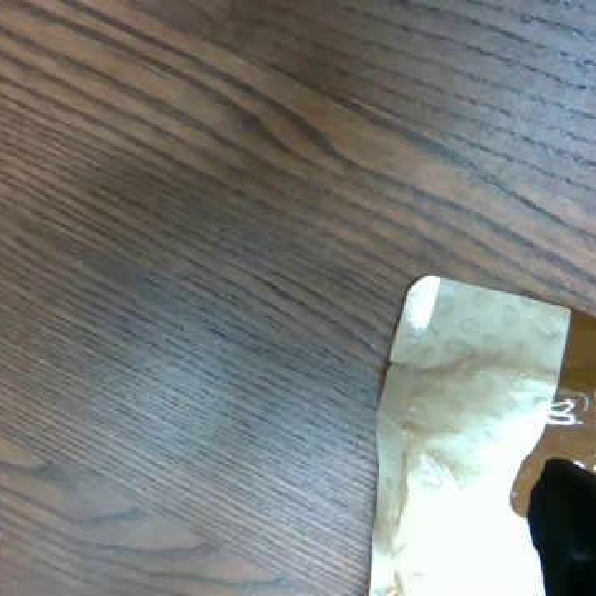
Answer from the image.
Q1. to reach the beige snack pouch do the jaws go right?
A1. Yes.

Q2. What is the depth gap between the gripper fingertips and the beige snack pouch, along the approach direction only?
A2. 6.1 cm or so.

